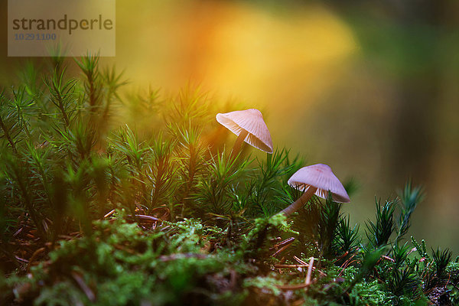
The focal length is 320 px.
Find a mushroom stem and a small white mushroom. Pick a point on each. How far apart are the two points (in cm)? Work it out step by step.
Mushroom stem: pixel (299, 201), depth ≈ 11.8 cm
Small white mushroom: pixel (316, 186), depth ≈ 11.5 cm
Difference across the image ≈ 0.8 cm
Depth difference = 11.8 − 11.5 = 0.3 cm
Total distance = √(difference across the image² + depth difference²) = √(0.8² + 0.3²) = 0.9 cm
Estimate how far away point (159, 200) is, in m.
0.117
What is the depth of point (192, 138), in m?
0.116
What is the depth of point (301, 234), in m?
0.121
